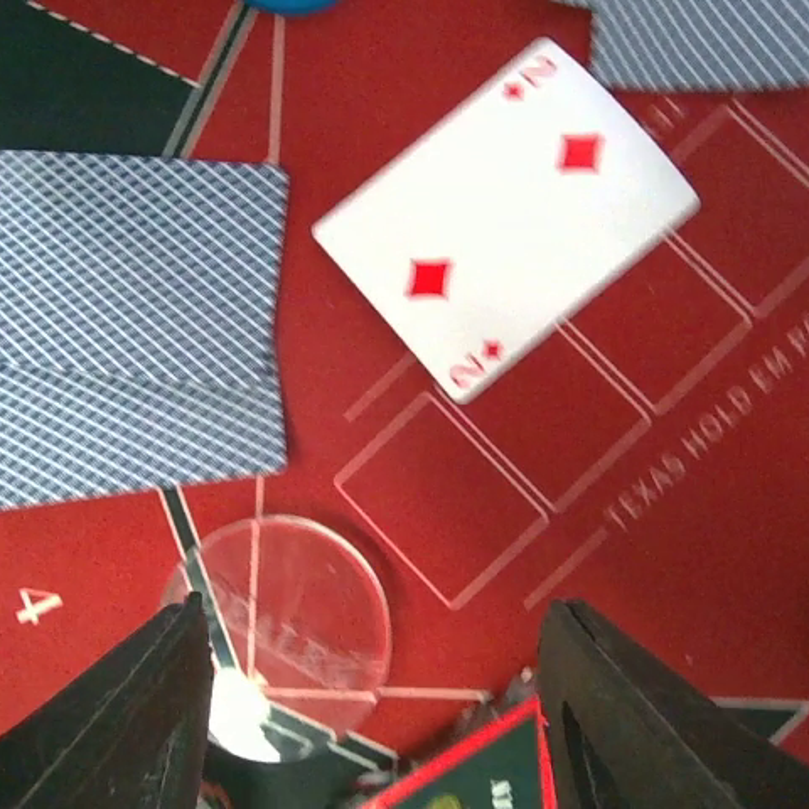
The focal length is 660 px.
**How far am I from the dealt card at (536, 192), measured at the fingertips?**
13 cm.

